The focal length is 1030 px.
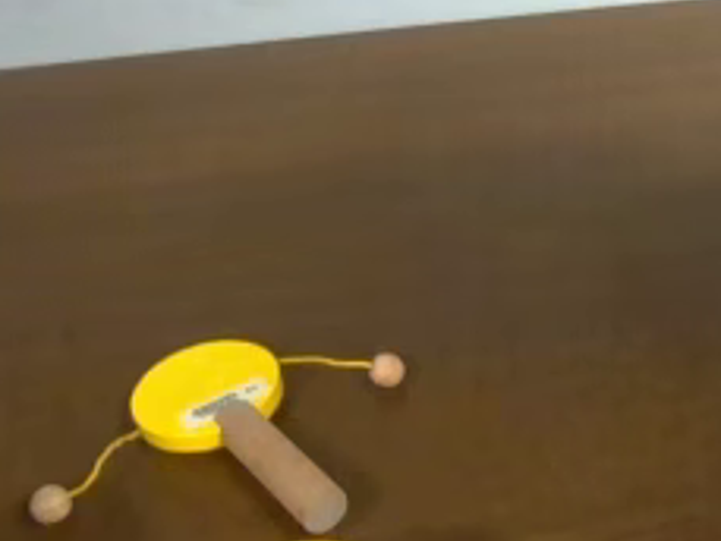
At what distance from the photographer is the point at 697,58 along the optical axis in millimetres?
539

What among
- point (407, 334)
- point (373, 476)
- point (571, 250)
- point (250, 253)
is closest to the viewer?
point (373, 476)

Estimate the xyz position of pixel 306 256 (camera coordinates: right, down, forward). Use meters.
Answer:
(-0.020, -0.006, 0.434)

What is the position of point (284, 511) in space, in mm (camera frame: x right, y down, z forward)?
(-22, 74, 322)

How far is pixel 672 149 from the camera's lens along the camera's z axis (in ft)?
1.527

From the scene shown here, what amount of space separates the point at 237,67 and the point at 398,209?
17.9 centimetres

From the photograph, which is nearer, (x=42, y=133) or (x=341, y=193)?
(x=341, y=193)

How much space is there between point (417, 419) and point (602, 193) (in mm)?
156

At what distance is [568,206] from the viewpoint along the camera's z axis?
0.437 m

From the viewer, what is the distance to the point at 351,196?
0.466 meters

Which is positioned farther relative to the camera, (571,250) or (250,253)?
(250,253)

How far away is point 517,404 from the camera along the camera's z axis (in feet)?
1.128

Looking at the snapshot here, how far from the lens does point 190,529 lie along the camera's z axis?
32.2cm

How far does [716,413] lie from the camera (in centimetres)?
32.6

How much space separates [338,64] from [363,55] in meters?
0.018

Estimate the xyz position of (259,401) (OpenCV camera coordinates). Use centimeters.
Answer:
(-3.1, 4.3, 34.9)

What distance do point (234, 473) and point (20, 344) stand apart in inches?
4.60

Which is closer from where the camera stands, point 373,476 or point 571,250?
point 373,476

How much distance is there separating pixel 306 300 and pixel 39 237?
5.25 inches

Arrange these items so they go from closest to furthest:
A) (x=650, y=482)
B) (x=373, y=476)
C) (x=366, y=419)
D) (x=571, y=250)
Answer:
1. (x=650, y=482)
2. (x=373, y=476)
3. (x=366, y=419)
4. (x=571, y=250)

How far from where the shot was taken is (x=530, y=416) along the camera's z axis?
0.339m

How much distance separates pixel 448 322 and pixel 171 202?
0.157 m

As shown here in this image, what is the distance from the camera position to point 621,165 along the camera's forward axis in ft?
1.511
